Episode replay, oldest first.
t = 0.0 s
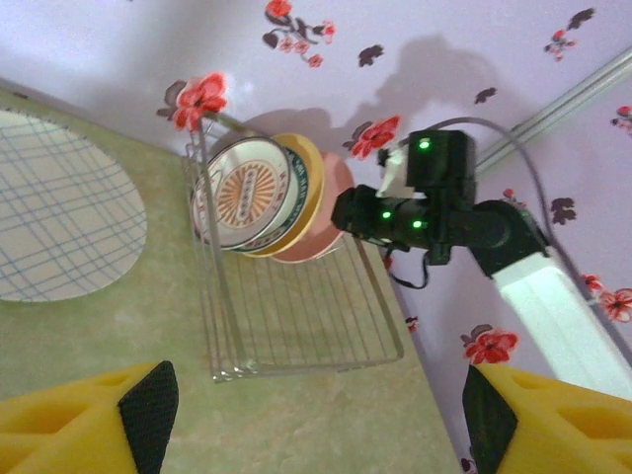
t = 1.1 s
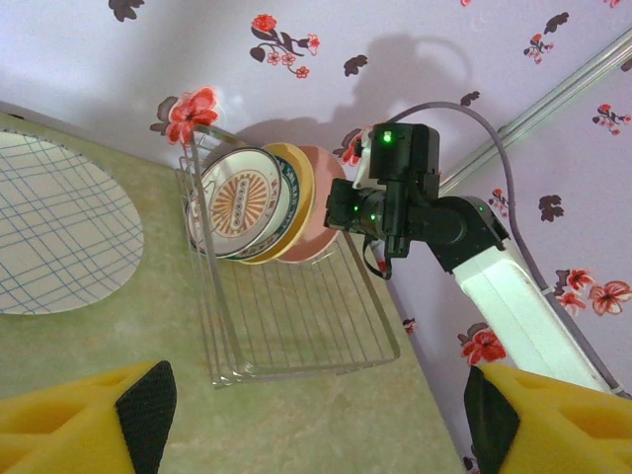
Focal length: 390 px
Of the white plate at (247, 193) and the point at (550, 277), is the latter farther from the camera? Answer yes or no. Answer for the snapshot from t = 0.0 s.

No.

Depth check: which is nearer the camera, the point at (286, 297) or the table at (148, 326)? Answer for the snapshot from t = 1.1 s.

The table at (148, 326).

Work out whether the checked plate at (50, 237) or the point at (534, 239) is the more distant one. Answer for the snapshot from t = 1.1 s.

The point at (534, 239).

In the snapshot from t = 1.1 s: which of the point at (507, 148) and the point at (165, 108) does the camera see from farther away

The point at (507, 148).

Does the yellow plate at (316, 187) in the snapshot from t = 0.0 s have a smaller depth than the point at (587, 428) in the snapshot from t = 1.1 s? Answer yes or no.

No.

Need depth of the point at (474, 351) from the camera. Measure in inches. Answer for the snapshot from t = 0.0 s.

32.6 in.

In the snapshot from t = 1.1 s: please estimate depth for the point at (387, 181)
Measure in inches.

16.4 in.

